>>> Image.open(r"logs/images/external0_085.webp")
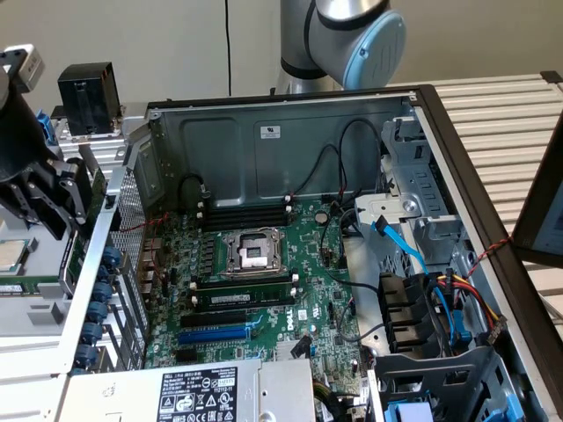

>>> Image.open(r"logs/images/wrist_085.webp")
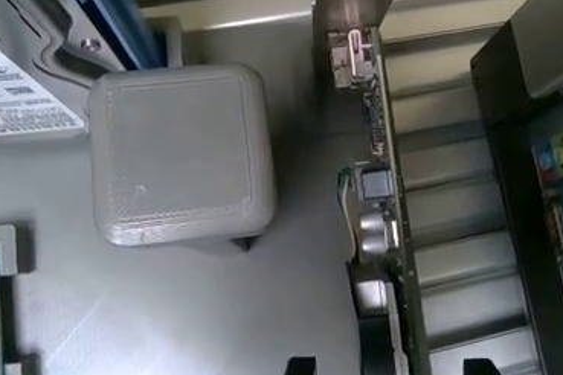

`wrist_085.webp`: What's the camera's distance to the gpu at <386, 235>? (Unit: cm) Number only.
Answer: 16.0
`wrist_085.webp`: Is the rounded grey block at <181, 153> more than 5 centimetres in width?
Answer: No.
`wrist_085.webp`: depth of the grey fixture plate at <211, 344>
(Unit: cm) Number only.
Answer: 22.2
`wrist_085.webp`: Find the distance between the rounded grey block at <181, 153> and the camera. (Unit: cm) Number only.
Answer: 9.6
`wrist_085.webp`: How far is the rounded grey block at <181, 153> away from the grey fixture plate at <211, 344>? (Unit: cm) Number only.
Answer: 14.6
